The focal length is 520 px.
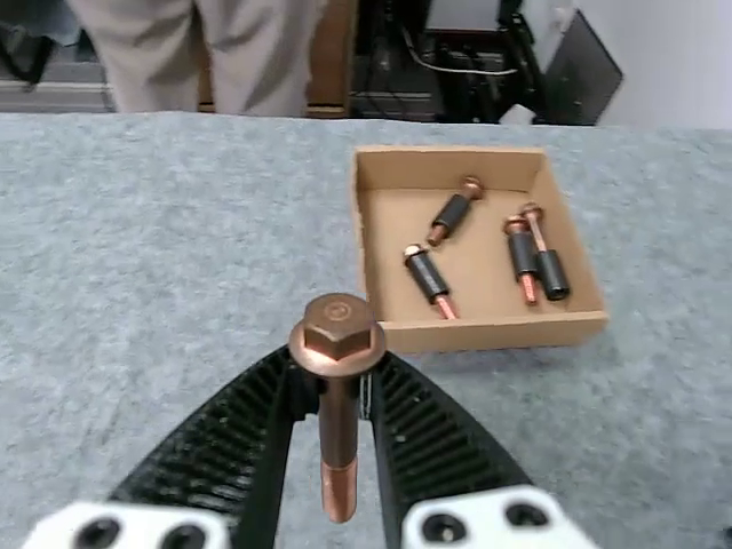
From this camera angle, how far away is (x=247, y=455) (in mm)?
91

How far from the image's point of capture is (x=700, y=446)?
0.304m

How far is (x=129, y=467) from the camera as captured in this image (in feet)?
1.002

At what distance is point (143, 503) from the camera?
0.256 ft

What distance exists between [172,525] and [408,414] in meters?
0.047

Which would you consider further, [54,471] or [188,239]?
[188,239]

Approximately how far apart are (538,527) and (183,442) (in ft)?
0.196

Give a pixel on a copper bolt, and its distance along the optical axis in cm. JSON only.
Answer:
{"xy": [337, 403], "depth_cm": 12.2}

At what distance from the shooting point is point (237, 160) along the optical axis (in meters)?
0.452

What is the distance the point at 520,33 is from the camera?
139.5cm

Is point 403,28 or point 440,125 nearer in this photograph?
point 440,125

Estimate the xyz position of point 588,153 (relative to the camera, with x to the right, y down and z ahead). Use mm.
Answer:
(203, -99, 447)

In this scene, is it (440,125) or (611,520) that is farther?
(440,125)

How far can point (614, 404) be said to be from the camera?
1.054 ft

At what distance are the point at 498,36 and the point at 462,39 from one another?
10.1 cm

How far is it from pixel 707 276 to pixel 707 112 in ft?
2.018

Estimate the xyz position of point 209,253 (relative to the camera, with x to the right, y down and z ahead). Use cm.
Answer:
(-10.8, -1.2, 39.7)

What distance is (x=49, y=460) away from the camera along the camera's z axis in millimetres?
309
